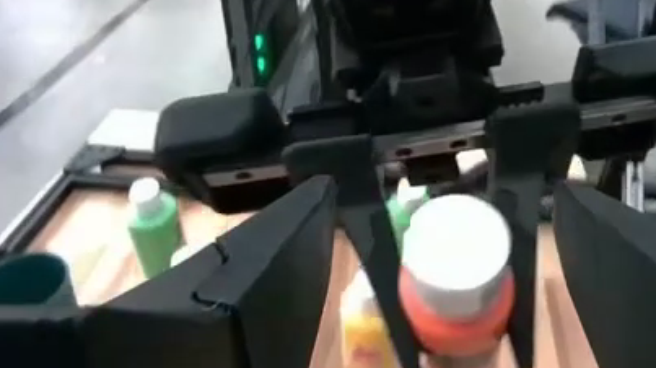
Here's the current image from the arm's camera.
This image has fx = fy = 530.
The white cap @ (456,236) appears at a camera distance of 15 centimetres.
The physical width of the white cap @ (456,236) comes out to 3 centimetres.
